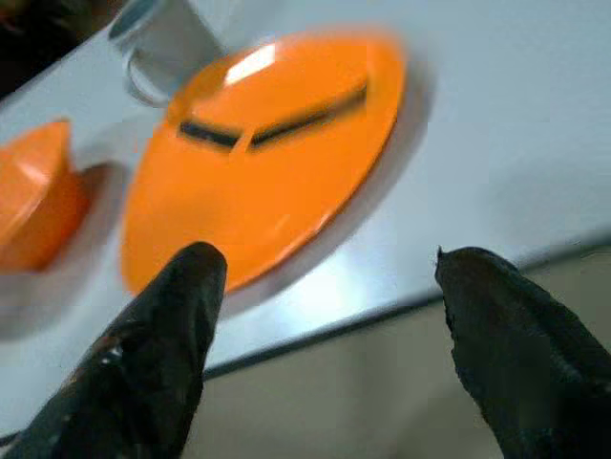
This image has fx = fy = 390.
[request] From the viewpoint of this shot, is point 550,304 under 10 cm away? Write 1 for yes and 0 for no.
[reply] 1
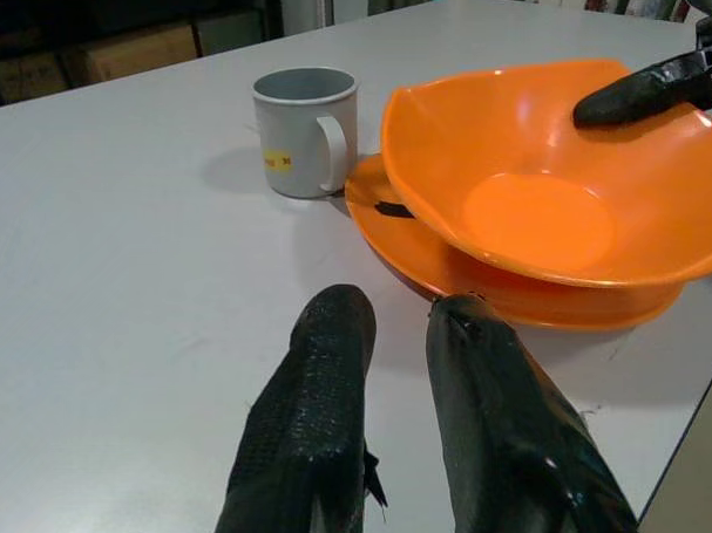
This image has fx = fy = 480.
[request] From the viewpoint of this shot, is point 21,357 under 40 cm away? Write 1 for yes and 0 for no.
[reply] 1
